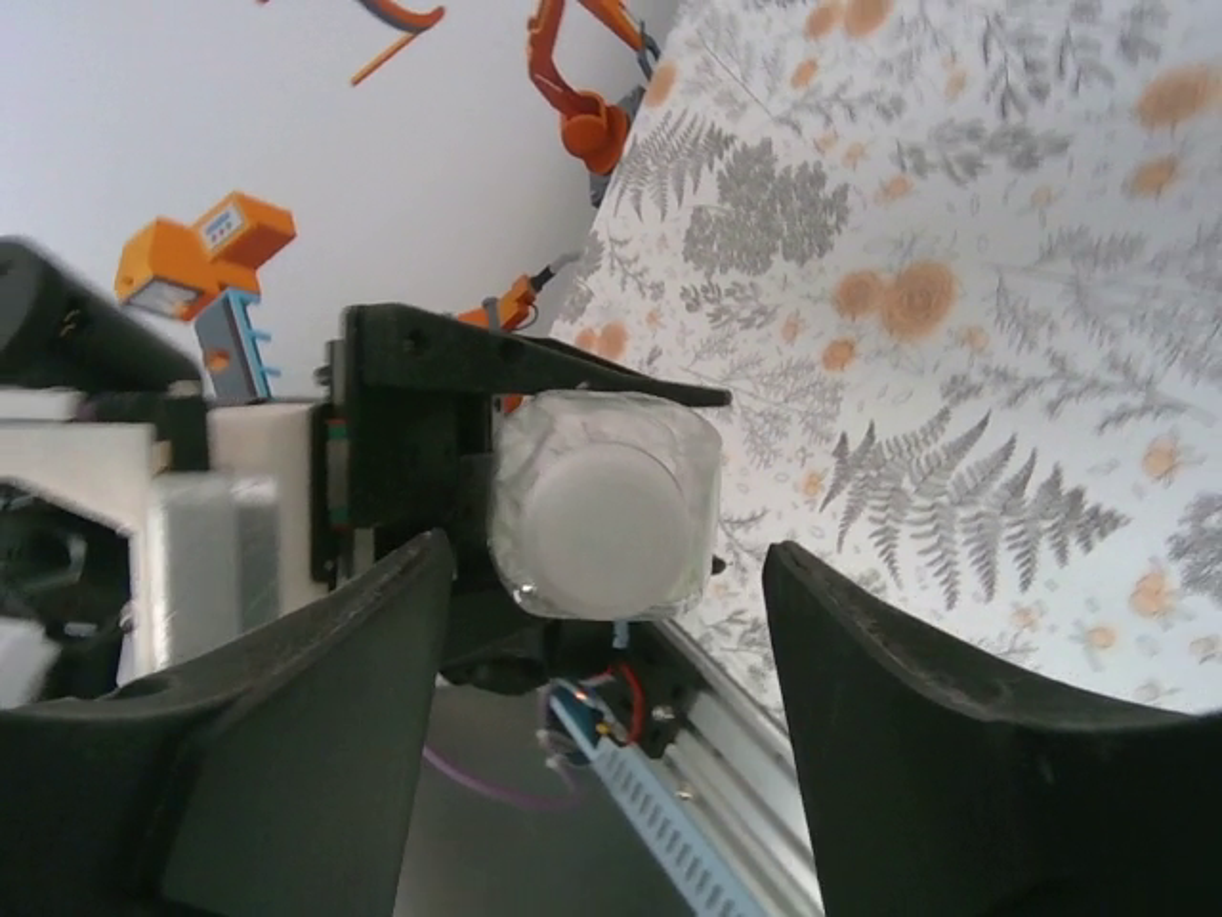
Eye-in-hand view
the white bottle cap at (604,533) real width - 3 centimetres
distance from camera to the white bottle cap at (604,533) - 14 centimetres
